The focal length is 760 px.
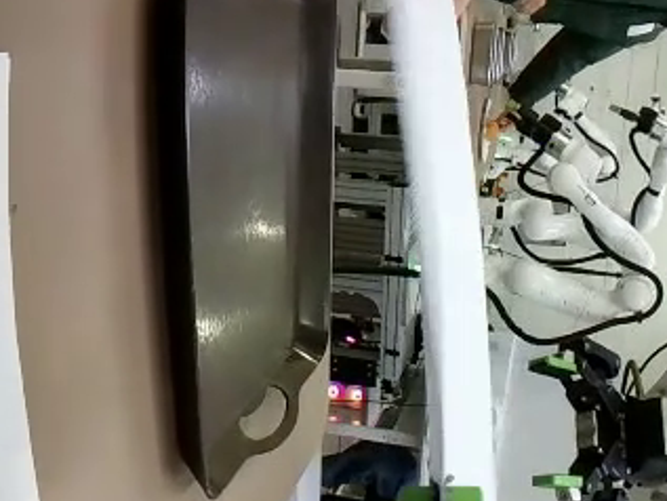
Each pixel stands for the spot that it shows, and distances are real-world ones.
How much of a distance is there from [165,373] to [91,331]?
10.5 centimetres

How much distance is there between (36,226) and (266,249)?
30.8cm

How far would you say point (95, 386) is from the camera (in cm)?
43.5

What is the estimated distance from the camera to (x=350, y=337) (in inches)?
97.70

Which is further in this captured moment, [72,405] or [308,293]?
[308,293]

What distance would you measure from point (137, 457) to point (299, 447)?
0.379 meters

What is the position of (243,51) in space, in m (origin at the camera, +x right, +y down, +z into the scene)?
(-0.072, -0.155, 0.577)

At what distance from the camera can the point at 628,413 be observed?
1.945 feet

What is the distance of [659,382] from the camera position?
61.7cm

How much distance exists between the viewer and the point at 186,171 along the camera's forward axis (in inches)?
18.19

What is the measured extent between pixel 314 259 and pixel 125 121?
0.342 metres

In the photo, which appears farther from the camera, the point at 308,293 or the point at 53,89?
the point at 308,293

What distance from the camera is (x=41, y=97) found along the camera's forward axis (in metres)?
0.361

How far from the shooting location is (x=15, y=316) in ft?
1.177

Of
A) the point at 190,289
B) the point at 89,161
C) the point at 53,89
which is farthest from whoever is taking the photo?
the point at 190,289

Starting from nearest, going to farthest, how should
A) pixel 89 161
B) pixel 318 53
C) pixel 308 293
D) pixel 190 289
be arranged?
pixel 89 161, pixel 190 289, pixel 318 53, pixel 308 293

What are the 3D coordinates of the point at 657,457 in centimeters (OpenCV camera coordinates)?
(26.8, 17.1, 57.3)

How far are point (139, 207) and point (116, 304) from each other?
62 millimetres

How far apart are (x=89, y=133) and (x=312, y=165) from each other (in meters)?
0.333

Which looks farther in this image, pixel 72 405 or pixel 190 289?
pixel 190 289

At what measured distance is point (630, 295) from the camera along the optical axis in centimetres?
210.5

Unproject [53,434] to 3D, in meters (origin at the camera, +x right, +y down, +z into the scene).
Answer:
(-0.157, 0.099, 0.394)

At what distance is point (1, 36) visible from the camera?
325 millimetres
